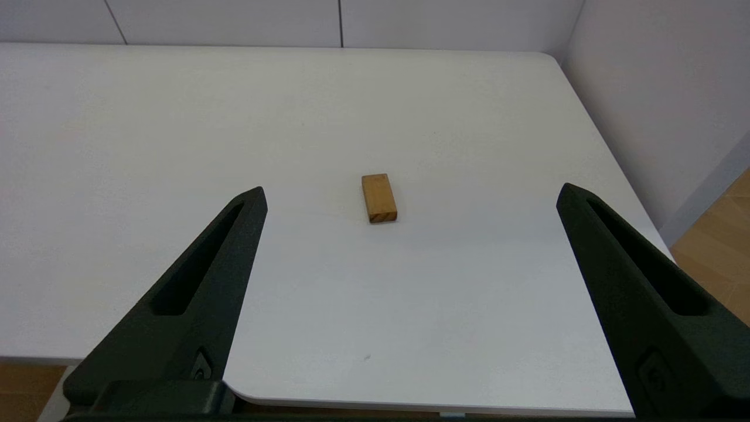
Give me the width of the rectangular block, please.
31 millimeters
